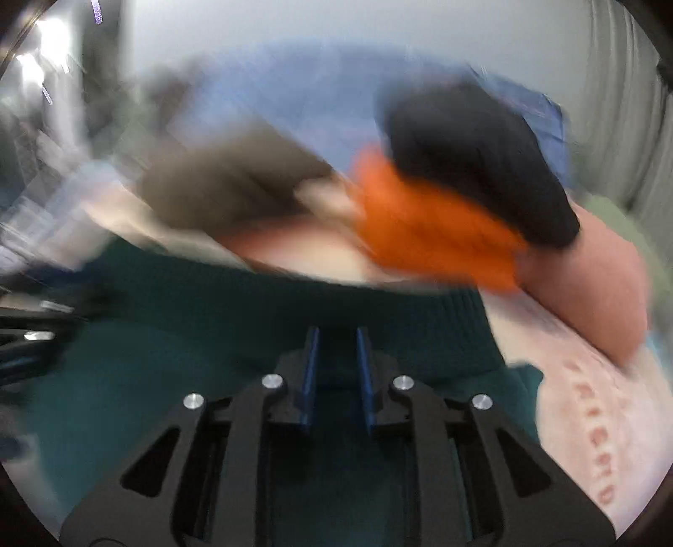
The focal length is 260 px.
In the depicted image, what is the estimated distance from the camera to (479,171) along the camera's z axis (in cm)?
21.5

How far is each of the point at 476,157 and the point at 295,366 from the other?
0.803 feet

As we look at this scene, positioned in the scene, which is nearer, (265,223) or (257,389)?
(257,389)

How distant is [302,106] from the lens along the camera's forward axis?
0.76 meters

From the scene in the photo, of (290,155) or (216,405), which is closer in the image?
(216,405)

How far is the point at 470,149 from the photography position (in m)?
0.21

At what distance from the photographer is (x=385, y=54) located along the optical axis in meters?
0.69

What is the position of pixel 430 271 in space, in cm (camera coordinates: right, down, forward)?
(10.3, 0.2, 26.9)

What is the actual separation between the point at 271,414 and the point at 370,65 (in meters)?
1.02

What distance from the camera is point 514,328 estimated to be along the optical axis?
8.49 inches

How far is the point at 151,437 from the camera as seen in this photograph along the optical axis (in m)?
0.05

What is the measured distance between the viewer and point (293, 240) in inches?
12.31

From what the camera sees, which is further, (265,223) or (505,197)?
(265,223)

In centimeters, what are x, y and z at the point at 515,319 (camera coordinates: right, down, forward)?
(19.7, 5.4, 22.9)

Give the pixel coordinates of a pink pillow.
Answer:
[589, 278]

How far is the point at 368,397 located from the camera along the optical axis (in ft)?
0.25

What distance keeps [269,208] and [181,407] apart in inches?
11.69

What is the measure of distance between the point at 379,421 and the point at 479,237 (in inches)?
10.05
